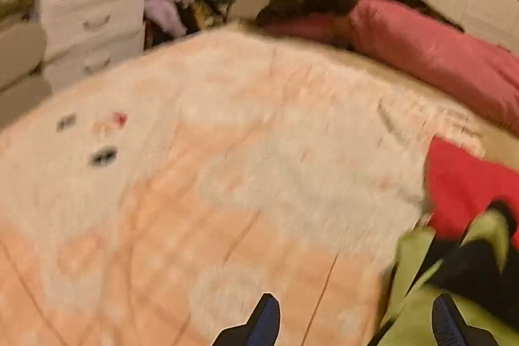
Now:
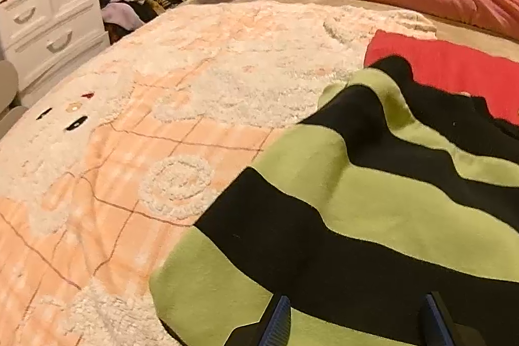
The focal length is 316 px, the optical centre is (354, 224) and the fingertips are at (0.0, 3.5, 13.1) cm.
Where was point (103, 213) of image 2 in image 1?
[143, 317]
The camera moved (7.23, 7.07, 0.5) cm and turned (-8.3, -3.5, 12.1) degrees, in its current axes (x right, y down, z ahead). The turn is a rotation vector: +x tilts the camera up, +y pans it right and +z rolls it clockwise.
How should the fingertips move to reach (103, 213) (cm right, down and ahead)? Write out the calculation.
Same point in image 1: (143, 317)
Lens distortion: too large to triangulate
Depth by eye ≈ 17.9 cm
Right of the camera ≈ -18.6 cm
Down from the camera ≈ -0.8 cm
Offset = (right, down, depth) - fingertips = (-18.6, -0.8, 17.9) - (0.0, 3.5, 13.1) = (-18.6, -4.3, 4.8) cm
Between the fingers? no
